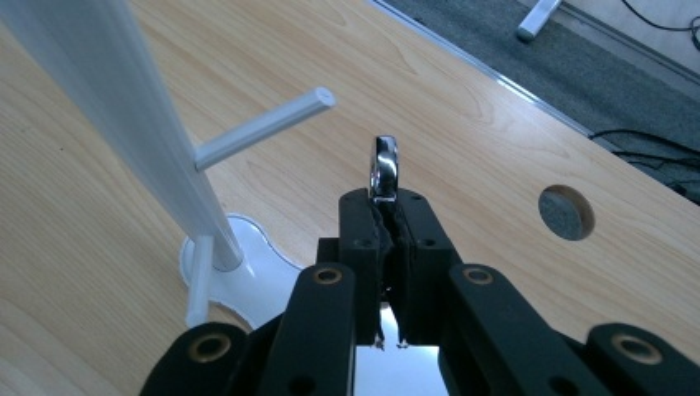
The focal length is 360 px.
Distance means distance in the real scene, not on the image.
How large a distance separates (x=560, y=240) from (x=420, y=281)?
0.256 meters

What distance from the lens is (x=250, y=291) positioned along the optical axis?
0.225 meters

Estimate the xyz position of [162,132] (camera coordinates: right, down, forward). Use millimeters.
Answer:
(-52, -18, 99)

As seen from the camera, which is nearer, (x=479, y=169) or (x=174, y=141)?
(x=174, y=141)

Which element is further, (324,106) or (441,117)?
(441,117)

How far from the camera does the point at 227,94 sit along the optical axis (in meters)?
0.294

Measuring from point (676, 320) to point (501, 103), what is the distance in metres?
0.220

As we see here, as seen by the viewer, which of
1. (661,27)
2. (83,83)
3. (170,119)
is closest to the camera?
(83,83)

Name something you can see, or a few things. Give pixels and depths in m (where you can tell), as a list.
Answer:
- pole (124, 106): 0.085 m
- shiny metal ring (383, 169)

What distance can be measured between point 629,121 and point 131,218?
1.522 metres

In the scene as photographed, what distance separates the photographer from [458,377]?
0.226 ft

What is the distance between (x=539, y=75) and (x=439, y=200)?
122.4 centimetres

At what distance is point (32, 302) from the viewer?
0.714 feet

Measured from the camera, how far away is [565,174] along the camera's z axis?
0.309 metres

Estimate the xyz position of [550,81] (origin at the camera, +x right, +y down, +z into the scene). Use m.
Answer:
(0.707, -0.407, 1.253)

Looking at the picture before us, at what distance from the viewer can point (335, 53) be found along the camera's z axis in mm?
327

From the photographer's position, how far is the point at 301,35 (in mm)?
330

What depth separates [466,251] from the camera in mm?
269
